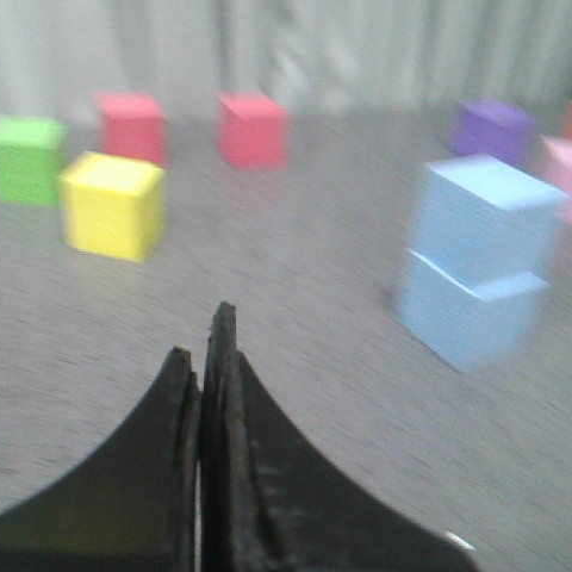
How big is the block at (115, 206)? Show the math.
Actual size ≈ 8.8 cm
Endpoints: (63, 198), (162, 215)
Size in pixels = √((162 - 63)² + (215 - 198)²) = 100 px
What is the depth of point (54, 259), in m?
0.483
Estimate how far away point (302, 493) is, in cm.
6.9
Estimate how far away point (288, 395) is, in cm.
36.7
